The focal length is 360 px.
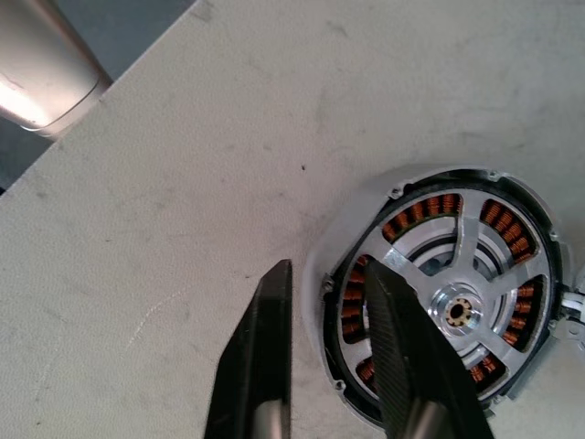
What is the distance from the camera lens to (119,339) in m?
0.122

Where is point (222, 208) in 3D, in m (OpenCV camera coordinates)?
(-0.023, -0.003, 0.124)

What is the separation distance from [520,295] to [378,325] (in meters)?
0.074

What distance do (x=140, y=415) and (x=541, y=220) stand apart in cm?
15.9

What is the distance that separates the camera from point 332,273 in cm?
10.7

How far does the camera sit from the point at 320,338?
0.107m

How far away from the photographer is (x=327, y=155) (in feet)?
0.427

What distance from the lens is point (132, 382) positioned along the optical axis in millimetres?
125

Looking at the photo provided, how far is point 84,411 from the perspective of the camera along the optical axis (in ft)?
0.404

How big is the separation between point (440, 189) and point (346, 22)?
68 mm

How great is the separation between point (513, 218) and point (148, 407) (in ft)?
0.477

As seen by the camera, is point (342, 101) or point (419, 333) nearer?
point (419, 333)

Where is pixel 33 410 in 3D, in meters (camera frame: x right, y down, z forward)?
(-0.086, 0.066, 0.119)

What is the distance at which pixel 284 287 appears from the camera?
0.278ft

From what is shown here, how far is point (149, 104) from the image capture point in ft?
0.374

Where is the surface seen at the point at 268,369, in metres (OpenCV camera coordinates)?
(-0.003, 0.027, 0.064)

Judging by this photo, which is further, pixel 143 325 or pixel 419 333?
pixel 143 325

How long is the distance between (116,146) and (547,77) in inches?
6.76

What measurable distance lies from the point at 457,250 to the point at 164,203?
0.314 ft

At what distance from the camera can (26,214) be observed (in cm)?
11.0

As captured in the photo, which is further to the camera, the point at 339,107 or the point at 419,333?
the point at 339,107
